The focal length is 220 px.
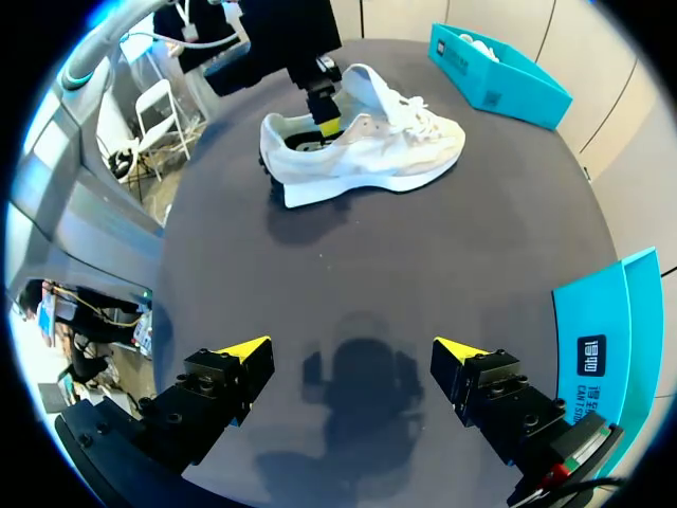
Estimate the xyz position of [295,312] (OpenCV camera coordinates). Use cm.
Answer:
(-6.7, 6.1, 24.9)

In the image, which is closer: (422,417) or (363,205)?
(422,417)

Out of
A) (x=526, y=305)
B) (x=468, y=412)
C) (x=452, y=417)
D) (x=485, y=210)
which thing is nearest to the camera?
(x=468, y=412)

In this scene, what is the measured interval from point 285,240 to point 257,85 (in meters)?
0.533

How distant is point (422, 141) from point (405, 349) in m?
0.251

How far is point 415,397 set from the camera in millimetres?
211

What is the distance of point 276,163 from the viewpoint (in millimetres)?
226

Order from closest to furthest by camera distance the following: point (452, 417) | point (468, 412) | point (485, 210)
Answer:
point (468, 412) → point (452, 417) → point (485, 210)

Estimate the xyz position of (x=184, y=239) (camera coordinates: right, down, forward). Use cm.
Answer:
(-28.1, -3.5, 29.2)

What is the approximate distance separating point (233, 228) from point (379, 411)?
310 mm

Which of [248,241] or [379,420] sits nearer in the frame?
[379,420]

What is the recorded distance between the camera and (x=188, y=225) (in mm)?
301

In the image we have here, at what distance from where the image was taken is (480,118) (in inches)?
13.81

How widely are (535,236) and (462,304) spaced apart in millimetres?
180

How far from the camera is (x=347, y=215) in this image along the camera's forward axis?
11.22 inches

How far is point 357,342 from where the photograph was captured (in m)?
0.236

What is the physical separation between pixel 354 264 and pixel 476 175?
0.799 ft

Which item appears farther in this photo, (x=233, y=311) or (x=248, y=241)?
(x=248, y=241)

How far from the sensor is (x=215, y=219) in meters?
0.299

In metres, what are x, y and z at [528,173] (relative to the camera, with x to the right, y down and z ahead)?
(0.332, -0.166, 0.301)

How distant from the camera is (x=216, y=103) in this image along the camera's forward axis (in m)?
0.906

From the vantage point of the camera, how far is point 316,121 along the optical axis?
19.4 cm

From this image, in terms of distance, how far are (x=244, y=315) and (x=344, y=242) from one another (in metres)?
0.157
